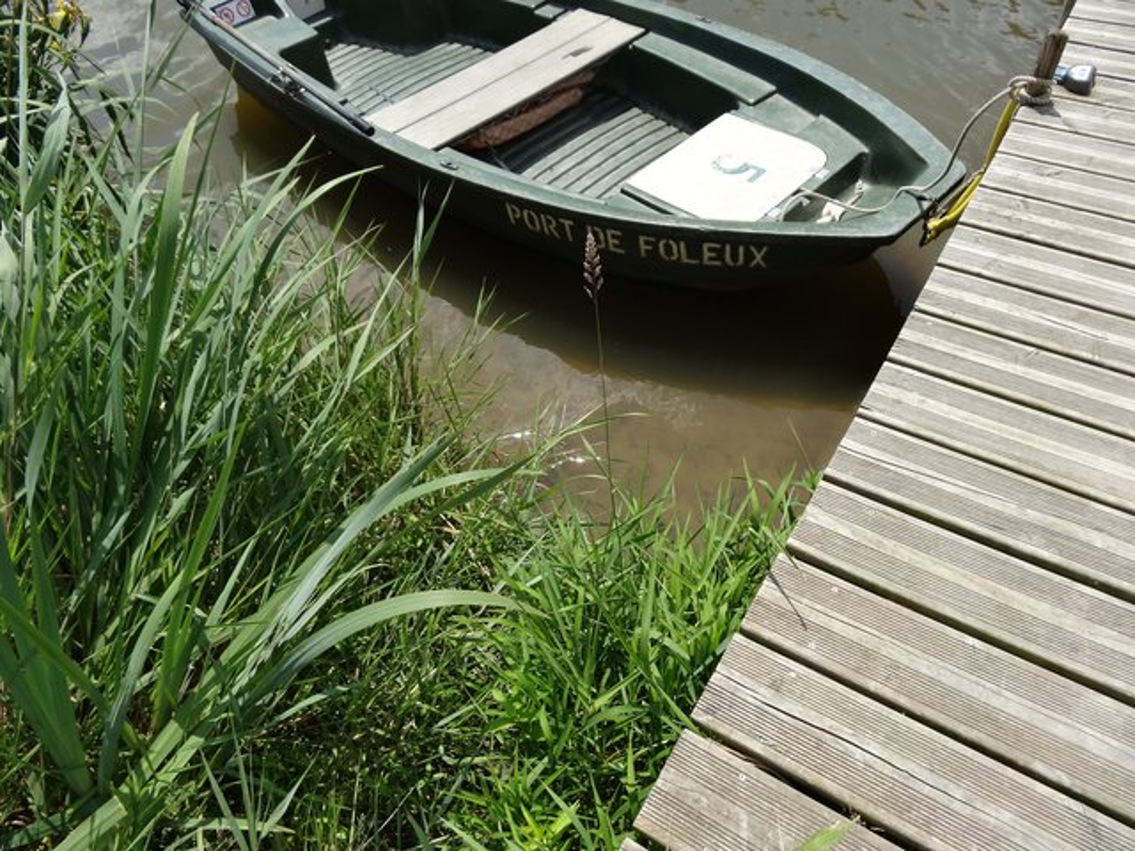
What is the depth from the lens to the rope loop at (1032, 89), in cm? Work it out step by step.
Opposite edges: (1008, 85), (1052, 85)
Real size parallel to the image plane ≈ 15.6 cm
Size in the image = 1052 - 1008 = 44 px
Focal length ≈ 930 px
Depth = focal length · real size / size in the image = 930 · 15.6 / 44 = 329.7 cm
